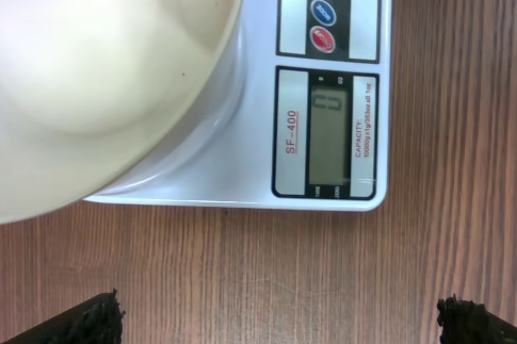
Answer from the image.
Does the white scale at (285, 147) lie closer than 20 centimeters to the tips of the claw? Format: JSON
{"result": true}
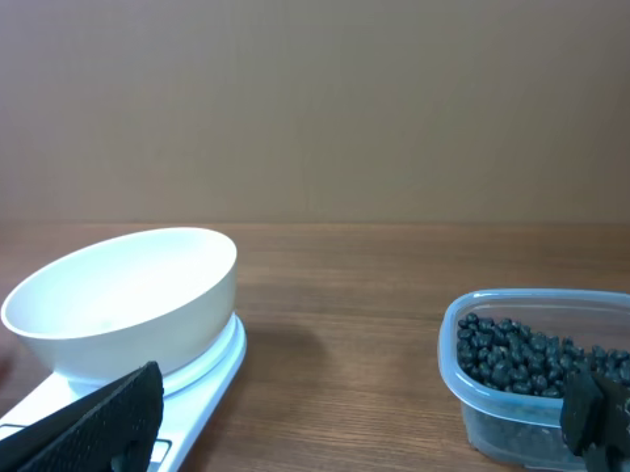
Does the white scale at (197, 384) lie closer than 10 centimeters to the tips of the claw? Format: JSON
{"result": false}
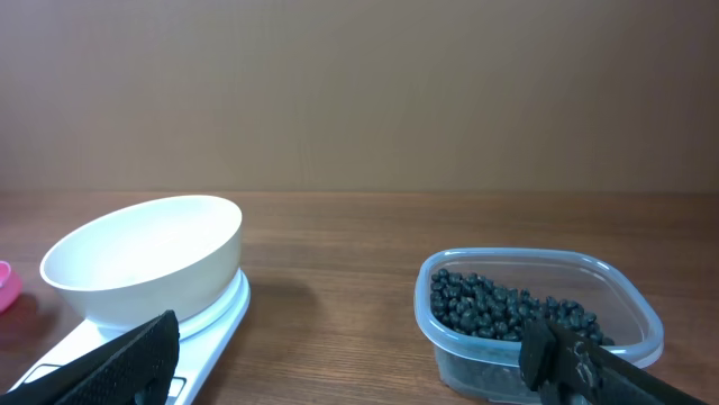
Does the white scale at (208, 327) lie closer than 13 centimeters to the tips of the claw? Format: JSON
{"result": false}
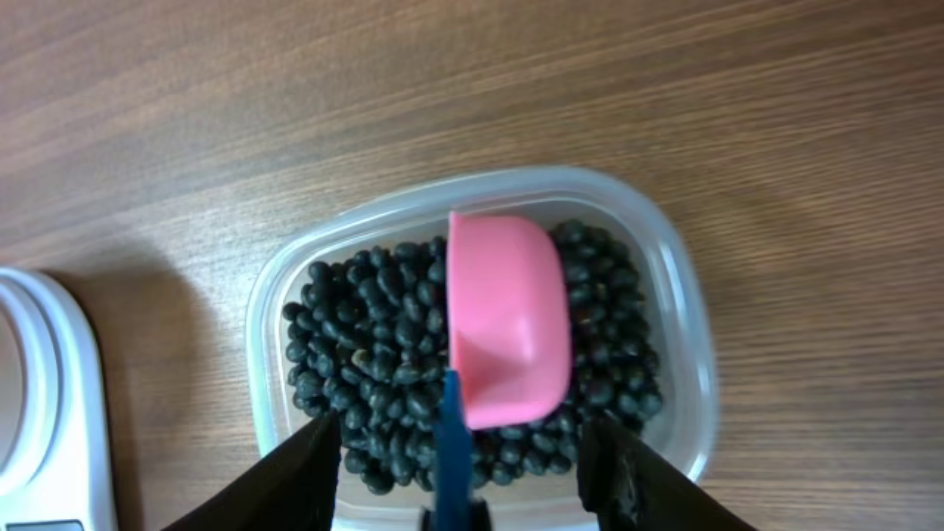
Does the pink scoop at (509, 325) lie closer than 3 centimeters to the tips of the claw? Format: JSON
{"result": false}
